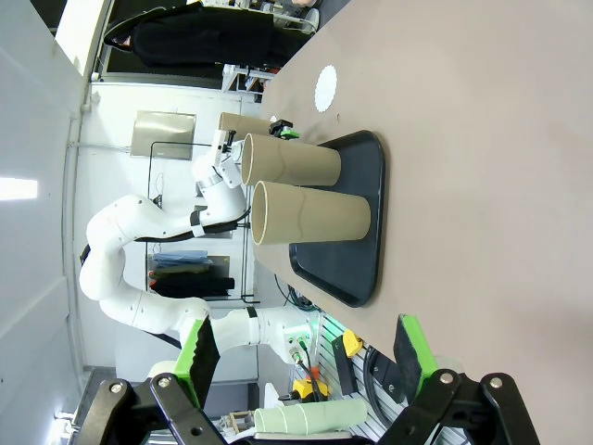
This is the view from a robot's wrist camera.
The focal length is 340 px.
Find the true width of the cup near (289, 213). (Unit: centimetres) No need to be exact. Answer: 7 centimetres
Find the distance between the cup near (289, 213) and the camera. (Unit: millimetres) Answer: 421 millimetres
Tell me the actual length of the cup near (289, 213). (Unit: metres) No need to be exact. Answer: 0.17 metres
